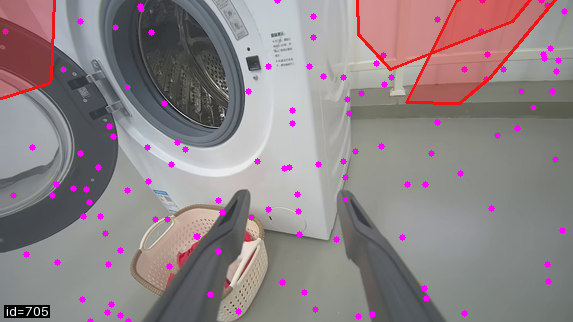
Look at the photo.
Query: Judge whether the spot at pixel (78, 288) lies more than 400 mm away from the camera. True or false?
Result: true
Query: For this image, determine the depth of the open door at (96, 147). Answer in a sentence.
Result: The camera is separated from the open door at (96, 147) by 533 mm.
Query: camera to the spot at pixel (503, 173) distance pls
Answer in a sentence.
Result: In this image, the depth of the spot at pixel (503, 173) is roughly 711 mm.
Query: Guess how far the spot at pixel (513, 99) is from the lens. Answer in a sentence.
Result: Measured from the camera, the spot at pixel (513, 99) is 925 mm away.
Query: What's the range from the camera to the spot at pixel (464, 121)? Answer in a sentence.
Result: Measured from the camera, the spot at pixel (464, 121) is 992 mm away.
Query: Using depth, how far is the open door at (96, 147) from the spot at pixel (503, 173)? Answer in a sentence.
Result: The distance separating the open door at (96, 147) and the spot at pixel (503, 173) is roughly 1219 mm.
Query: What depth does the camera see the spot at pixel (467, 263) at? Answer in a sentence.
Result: The range from the camera to the spot at pixel (467, 263) is 511 mm.
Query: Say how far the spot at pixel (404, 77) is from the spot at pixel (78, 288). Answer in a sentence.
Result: distance from the spot at pixel (404, 77) to the spot at pixel (78, 288) is roughly 1726 mm
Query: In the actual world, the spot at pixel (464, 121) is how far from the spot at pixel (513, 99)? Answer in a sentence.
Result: The estimated distance from the spot at pixel (513, 99) to the spot at pixel (464, 121) is 214 mm.
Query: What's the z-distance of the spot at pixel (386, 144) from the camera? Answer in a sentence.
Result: The camera is separated from the spot at pixel (386, 144) by 972 mm.
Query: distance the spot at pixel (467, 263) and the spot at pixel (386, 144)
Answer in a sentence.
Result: The 3D distance between the spot at pixel (467, 263) and the spot at pixel (386, 144) comes to 583 mm.
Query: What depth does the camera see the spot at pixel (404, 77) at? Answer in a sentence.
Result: In camera coordinates, the spot at pixel (404, 77) has a depth of 1233 mm.
